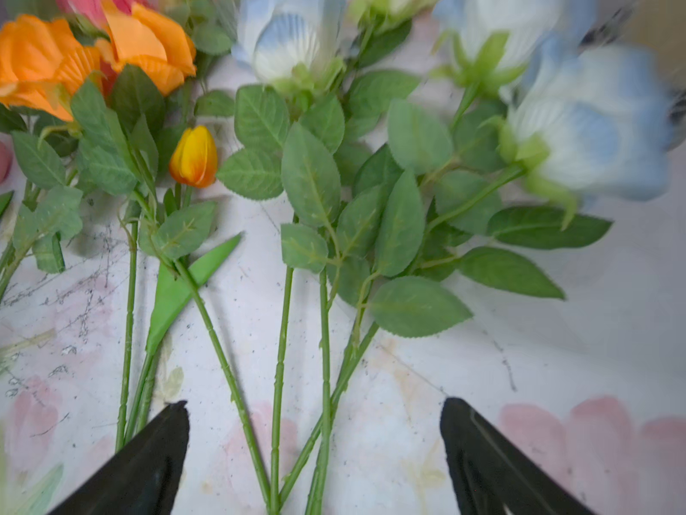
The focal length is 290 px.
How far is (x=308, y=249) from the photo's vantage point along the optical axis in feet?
0.61

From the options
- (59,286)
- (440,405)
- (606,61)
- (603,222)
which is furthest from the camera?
(59,286)

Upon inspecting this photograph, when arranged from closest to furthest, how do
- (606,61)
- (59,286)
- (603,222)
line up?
(606,61)
(603,222)
(59,286)

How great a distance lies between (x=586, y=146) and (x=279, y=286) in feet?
0.63

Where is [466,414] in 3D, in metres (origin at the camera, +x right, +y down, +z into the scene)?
(0.035, 0.042, 0.088)

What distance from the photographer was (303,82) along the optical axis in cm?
18.3

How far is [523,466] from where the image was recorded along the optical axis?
7.4 cm

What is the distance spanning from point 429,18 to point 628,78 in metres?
0.14

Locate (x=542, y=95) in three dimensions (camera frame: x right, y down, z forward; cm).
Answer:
(10.4, -8.0, 16.4)

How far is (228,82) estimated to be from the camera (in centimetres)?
24.6

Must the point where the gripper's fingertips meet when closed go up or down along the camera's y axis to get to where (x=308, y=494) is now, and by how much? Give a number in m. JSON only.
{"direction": "down", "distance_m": 0.094}

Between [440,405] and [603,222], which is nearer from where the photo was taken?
[603,222]

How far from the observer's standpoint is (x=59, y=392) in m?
0.23

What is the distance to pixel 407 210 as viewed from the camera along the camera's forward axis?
0.580 ft

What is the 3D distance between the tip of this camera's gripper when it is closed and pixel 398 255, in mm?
105

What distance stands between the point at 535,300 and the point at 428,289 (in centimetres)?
7.9

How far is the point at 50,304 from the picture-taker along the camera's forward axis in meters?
0.24

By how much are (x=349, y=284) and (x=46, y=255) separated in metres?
0.26

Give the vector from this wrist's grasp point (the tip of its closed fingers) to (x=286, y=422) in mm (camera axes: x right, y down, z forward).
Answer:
(-31, 62, 110)

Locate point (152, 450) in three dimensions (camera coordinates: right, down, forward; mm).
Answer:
(-50, 48, 72)

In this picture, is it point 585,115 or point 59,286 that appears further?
point 59,286

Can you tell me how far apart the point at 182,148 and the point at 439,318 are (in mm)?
211

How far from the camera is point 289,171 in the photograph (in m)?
0.18

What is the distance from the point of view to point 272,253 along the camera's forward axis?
0.729 feet

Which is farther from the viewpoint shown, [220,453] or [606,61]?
[220,453]

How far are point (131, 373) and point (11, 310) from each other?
157mm

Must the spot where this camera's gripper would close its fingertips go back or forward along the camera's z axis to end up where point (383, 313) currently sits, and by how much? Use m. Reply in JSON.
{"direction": "forward", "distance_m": 0.085}
